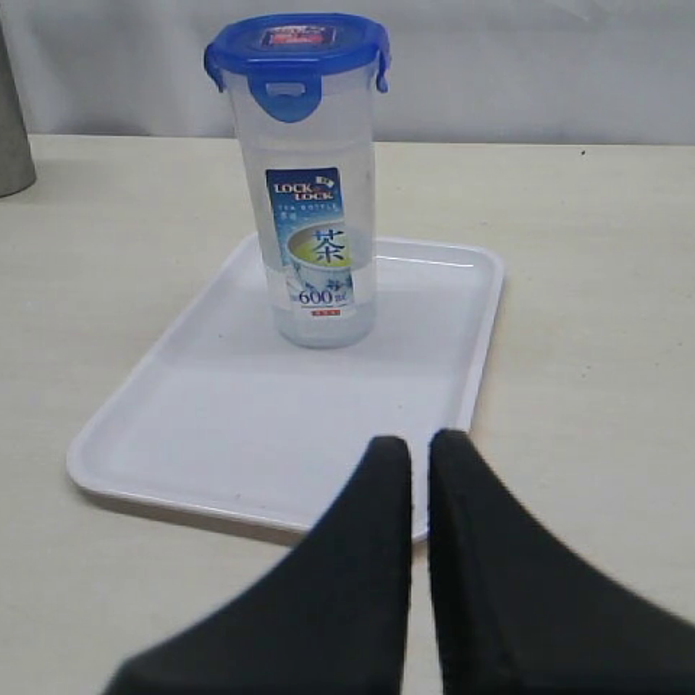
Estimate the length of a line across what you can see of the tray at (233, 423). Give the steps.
Real size ≈ 19.9 cm
Edges: (152, 348), (474, 405)
Size in the image = sqrt((474 - 152)^2 + (405 - 348)^2) = 327 px
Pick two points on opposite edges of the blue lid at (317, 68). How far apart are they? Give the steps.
Real size ≈ 8.7 cm
Edges: (206, 68), (387, 68)
Size in the image = 387 - 206 = 181 px
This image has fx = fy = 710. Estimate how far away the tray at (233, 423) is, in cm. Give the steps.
Distance from the camera = focal length * real size / size in the image = 710 * 19.9 / 327 = 43.2 cm
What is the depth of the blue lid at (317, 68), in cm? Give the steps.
Distance from the camera = focal length * real size / size in the image = 710 * 8.7 / 181 = 34.1 cm
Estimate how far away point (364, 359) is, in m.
0.443
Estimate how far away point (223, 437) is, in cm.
38.9
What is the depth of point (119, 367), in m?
0.441
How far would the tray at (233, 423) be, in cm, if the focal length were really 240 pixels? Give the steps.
Distance from the camera = focal length * real size / size in the image = 240 * 19.9 / 327 = 14.6 cm
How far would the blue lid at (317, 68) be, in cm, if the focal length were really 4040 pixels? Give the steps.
Distance from the camera = focal length * real size / size in the image = 4040 * 8.7 / 181 = 194.2 cm
